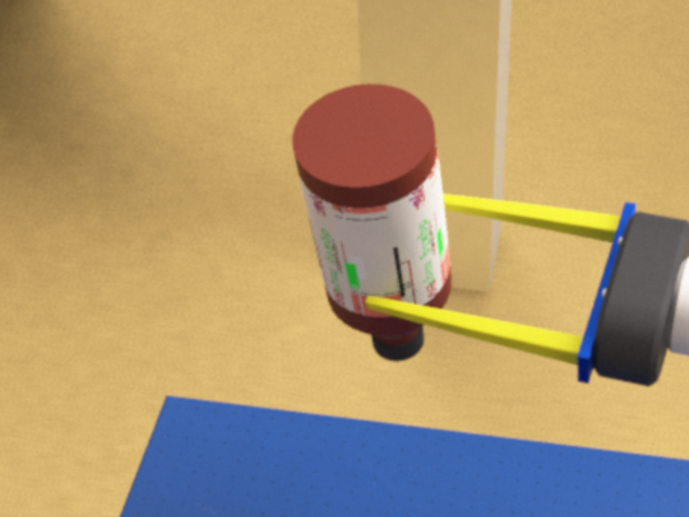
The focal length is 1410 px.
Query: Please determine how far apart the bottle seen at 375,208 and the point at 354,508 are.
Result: 0.297 meters
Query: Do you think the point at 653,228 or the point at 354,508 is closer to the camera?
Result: The point at 653,228
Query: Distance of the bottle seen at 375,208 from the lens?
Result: 0.671 meters
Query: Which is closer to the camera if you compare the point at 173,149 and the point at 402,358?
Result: The point at 402,358
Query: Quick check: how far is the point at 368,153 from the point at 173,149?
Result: 1.716 meters
